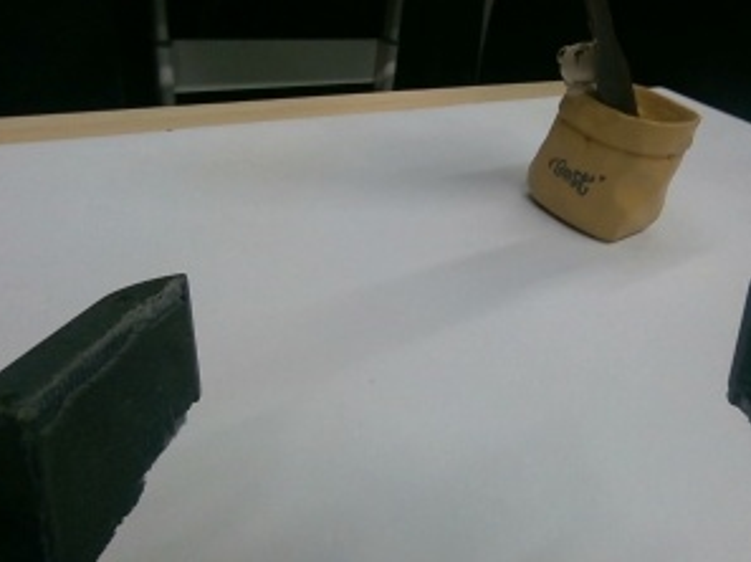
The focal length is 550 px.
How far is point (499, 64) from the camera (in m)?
1.71
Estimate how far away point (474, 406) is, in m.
0.21
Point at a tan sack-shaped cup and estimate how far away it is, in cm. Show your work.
Pixel: (610, 155)
Endpoints: (548, 131), (669, 184)
Size in the image = √((669 − 548)² + (184 − 131)²) = 132 px
Actual size ≈ 7.6 cm
Depth = focal length × actual size ÷ size in the image = 550 × 7.6 ÷ 132 = 31.7 cm
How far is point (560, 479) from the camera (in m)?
0.19
